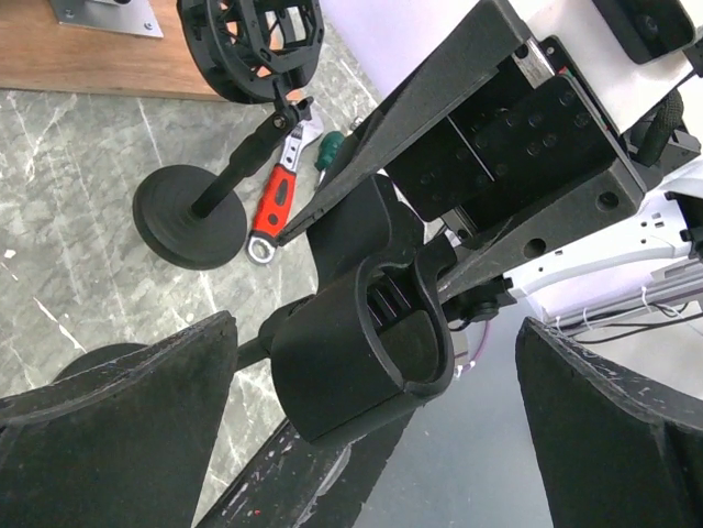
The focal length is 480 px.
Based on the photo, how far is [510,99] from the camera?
0.192m

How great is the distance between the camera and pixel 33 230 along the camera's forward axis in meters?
0.399

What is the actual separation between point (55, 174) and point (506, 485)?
2.112 feet

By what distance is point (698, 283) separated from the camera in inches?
27.67

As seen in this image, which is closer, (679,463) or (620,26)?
(679,463)

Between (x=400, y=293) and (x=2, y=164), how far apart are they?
0.391 m

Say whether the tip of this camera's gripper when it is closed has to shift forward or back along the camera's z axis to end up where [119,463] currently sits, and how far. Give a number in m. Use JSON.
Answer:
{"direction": "back", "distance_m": 0.060}

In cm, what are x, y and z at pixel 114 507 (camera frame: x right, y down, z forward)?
(-4.2, 4.4, 8.8)

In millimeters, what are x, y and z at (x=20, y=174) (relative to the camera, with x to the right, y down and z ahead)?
(-267, -73, 408)

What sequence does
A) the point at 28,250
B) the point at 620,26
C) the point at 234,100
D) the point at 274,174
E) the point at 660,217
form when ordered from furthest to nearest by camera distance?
the point at 274,174, the point at 660,217, the point at 28,250, the point at 234,100, the point at 620,26

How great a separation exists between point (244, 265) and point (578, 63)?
0.395 meters

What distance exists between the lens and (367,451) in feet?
1.686

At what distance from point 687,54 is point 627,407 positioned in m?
0.140

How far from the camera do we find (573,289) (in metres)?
0.845

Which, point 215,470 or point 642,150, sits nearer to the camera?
point 642,150

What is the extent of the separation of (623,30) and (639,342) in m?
1.015

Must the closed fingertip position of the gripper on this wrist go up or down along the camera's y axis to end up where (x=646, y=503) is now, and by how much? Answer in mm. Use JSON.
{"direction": "down", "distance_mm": 17}

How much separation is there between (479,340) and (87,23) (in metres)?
0.620

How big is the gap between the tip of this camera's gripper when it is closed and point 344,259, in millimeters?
34

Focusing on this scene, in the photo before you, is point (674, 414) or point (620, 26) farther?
point (620, 26)

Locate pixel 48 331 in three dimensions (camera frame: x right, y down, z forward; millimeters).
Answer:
(-229, 52, 380)

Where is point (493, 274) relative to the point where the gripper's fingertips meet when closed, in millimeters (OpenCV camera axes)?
(51, -14, 44)

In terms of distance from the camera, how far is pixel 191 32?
30.3 cm

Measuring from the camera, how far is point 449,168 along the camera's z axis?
22.0 cm

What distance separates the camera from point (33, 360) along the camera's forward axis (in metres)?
0.367

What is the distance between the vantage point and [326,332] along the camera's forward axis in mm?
132

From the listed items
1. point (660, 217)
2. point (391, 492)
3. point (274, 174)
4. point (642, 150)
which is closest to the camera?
point (642, 150)
